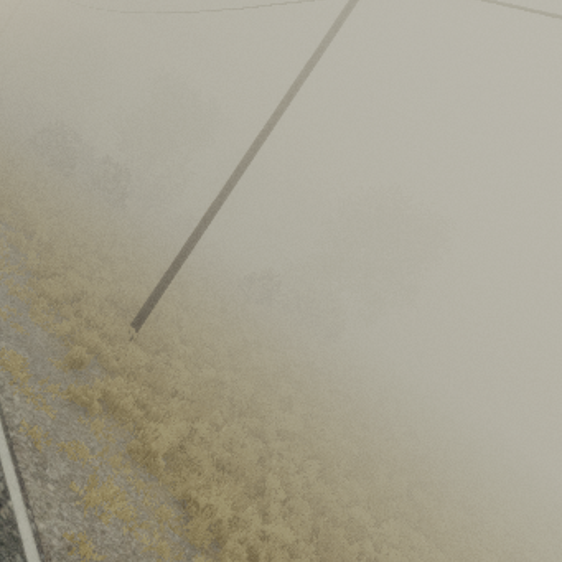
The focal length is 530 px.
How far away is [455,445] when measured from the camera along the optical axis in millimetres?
33350

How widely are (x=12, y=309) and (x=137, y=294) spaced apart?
7686 mm

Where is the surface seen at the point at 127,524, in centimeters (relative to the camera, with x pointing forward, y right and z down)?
(715, -215, 336)

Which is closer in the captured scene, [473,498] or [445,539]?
[445,539]

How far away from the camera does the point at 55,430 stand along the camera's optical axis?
800cm

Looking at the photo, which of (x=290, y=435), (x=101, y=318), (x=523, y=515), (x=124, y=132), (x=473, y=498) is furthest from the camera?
(x=124, y=132)

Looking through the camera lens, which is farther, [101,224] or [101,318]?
[101,224]

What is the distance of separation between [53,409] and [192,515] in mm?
2855

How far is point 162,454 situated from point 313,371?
1715 cm

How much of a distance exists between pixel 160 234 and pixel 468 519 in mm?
26238

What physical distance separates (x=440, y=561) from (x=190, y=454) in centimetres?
776

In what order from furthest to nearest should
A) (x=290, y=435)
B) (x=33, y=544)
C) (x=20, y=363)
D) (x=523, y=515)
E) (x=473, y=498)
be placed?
(x=523, y=515)
(x=473, y=498)
(x=290, y=435)
(x=20, y=363)
(x=33, y=544)

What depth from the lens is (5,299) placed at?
36.7ft

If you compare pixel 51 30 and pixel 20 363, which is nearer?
pixel 20 363

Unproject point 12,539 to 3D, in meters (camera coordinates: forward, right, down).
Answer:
(5.39, -2.90, 2.79)

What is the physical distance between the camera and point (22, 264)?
45.9 feet

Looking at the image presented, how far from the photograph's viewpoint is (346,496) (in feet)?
44.1

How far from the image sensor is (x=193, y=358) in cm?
1529

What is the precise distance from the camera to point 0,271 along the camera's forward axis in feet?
40.8

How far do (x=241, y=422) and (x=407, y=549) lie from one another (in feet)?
15.3

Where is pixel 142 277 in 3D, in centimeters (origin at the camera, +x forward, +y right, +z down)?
(2143, -587, -15)

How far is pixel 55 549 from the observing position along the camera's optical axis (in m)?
5.87
